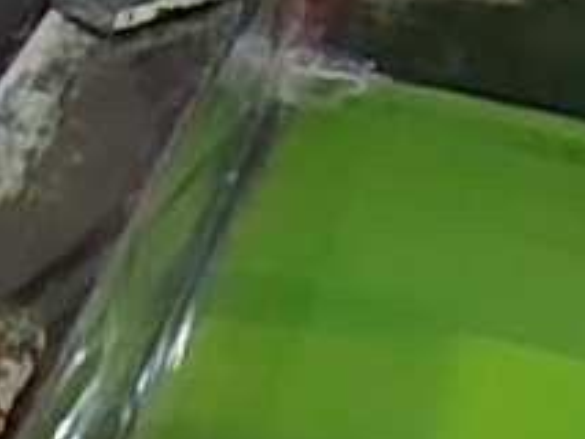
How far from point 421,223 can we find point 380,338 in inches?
1.36

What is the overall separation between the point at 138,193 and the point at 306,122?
104 mm

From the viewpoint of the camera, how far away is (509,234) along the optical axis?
0.322m

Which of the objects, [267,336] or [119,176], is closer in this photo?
[119,176]

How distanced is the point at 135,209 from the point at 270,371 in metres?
0.050

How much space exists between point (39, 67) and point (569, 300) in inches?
4.12

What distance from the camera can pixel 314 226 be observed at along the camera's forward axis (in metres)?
0.311

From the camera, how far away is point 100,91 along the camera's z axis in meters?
0.264

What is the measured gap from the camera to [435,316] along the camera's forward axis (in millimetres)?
298

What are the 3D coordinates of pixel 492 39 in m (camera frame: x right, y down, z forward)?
(0.040, -0.037, 0.352)

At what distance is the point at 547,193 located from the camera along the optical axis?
0.335 m

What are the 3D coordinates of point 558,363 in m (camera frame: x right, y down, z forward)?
(0.045, 0.024, 0.294)

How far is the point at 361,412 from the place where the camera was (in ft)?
0.903

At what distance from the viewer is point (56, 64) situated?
269mm

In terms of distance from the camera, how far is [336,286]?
0.299m

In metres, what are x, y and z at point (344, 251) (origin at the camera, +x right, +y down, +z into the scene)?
(0.009, 0.006, 0.306)

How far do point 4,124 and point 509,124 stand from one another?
0.426 feet

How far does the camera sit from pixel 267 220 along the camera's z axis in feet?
1.011

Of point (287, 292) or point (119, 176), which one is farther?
point (287, 292)

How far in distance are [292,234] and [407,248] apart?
0.071 ft
